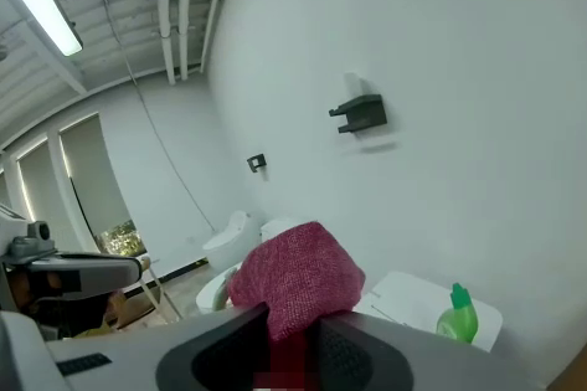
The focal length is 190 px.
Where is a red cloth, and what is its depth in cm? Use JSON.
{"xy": [300, 273], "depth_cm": 9.8}
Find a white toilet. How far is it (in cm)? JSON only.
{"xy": [276, 227], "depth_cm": 101.7}
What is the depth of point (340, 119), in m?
0.646
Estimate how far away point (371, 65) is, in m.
0.439
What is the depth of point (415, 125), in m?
0.426
